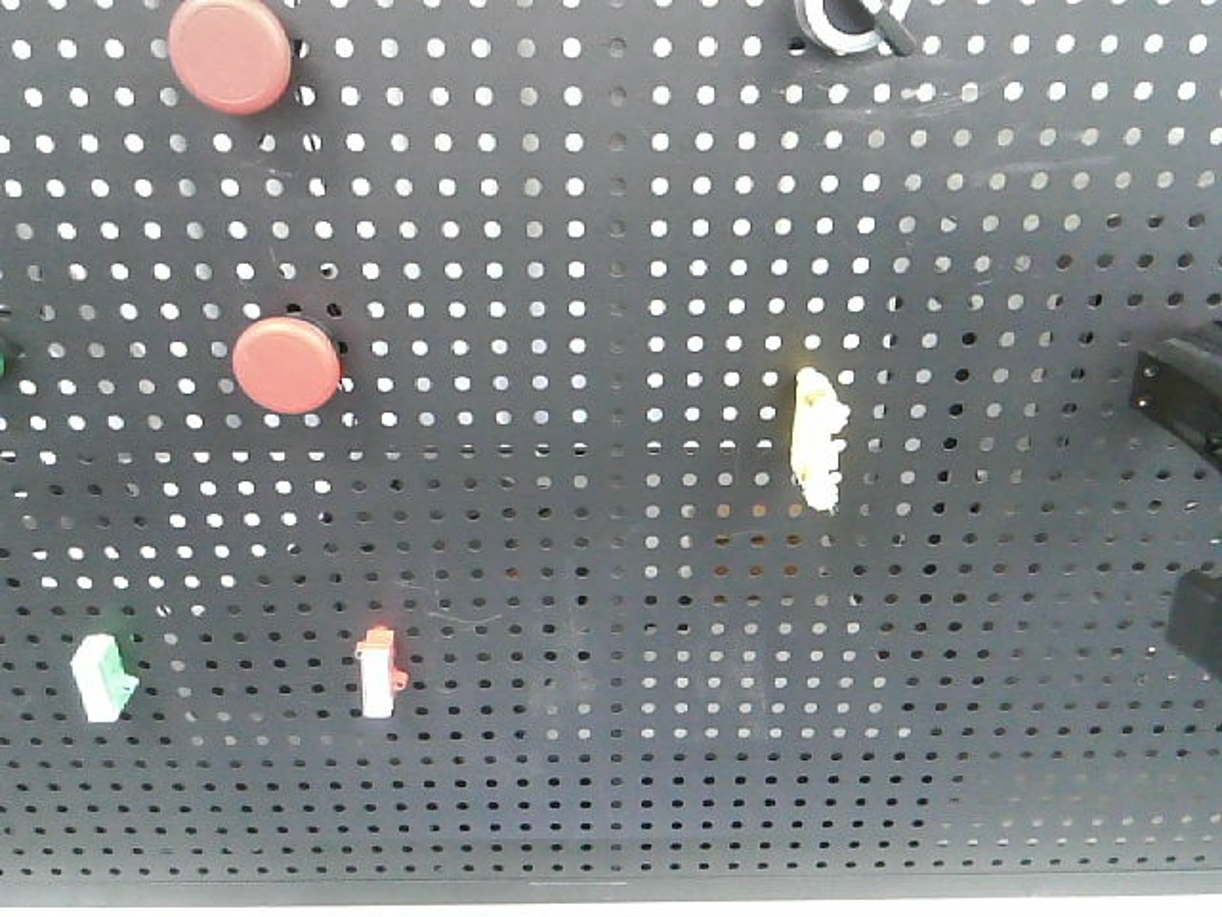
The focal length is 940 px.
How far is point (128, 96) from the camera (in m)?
0.333
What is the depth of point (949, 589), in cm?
43.5
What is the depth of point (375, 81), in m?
0.335
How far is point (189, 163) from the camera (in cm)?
34.5
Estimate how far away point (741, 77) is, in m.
0.336
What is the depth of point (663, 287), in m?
0.368
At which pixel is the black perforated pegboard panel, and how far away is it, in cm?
(577, 270), 36.5 cm
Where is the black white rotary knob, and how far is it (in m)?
(831, 37), 0.320 m
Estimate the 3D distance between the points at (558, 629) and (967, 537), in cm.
19.1
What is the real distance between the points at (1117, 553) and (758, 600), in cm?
16.4
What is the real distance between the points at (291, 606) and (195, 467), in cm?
7.8
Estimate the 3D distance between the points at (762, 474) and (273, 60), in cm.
24.4
